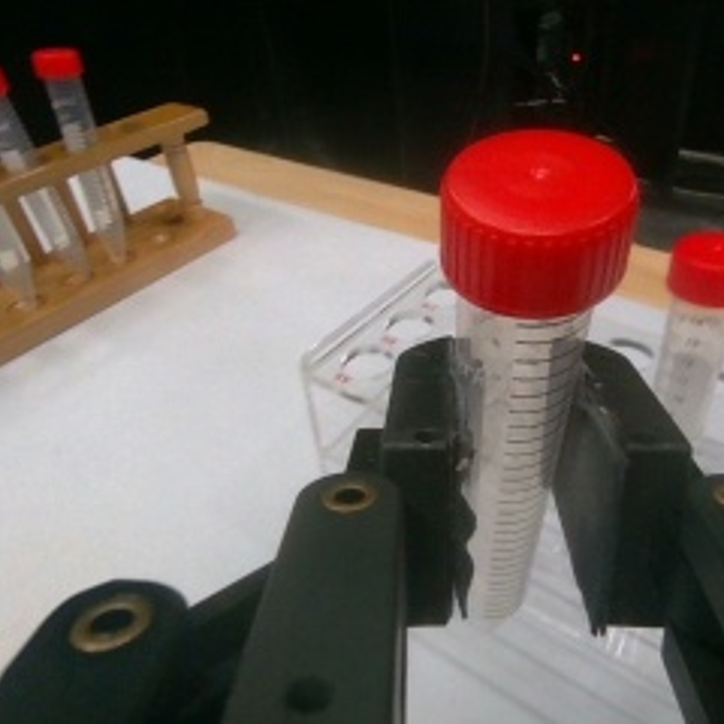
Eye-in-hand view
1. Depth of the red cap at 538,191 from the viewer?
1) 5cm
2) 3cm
1)
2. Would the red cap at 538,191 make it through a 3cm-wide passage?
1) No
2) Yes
2)
